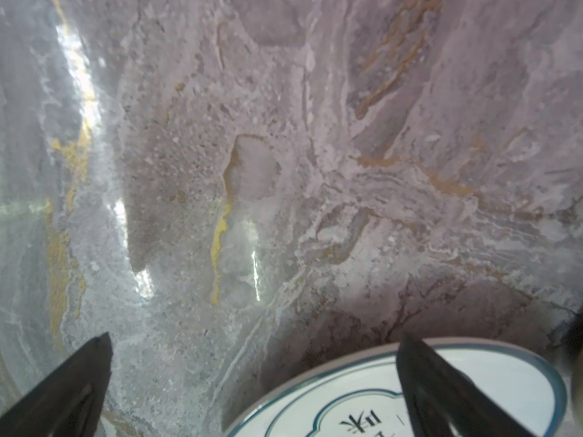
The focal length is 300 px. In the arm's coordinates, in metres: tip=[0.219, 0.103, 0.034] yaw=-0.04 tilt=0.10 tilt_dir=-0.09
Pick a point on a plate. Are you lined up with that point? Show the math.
Plate: pixel (340, 409)
Spot straight below the gripper: (244, 289)
Gap right in the image ≈ 0.046 m
Gap up in the image ≈ -0.072 m
Image right, in the arm's axes = (cos(yaw), sin(yaw)) = (cos(-0.04), sin(-0.04)) = (0.999, -0.040)
Image up, in the arm's axes = (-sin(yaw), cos(yaw)) = (0.040, 0.999)
Move = gap right * image right + gap up * image up = 0.046 * (0.999, -0.040) + (-0.072) * (0.040, 0.999) = (0.043, -0.074) m
Goal = tip + move = (0.219, 0.103) + (0.043, -0.074) = (0.262, 0.029) m
Length of the move = sqrt(0.043^2 + (-0.074)^2) = 0.086 m
Lined up (within 0.02 m)? 0.086 >= 0.02, so no
